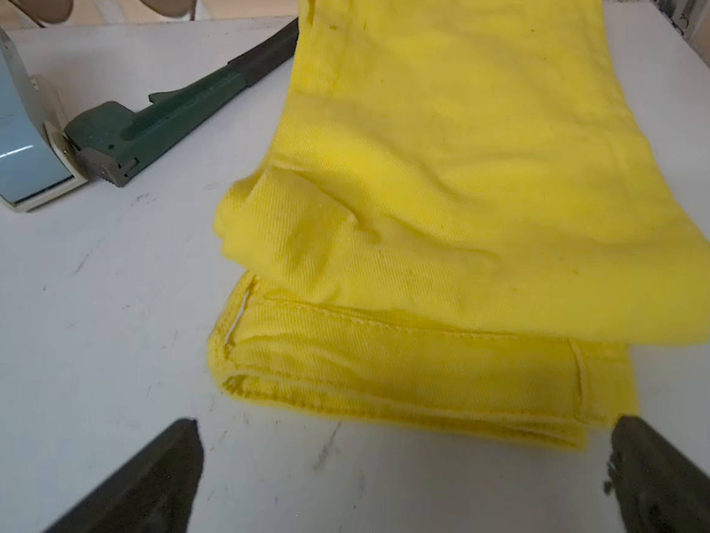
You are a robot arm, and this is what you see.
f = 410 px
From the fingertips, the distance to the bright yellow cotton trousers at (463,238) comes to 13cm.
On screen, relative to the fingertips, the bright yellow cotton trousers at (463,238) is higher.
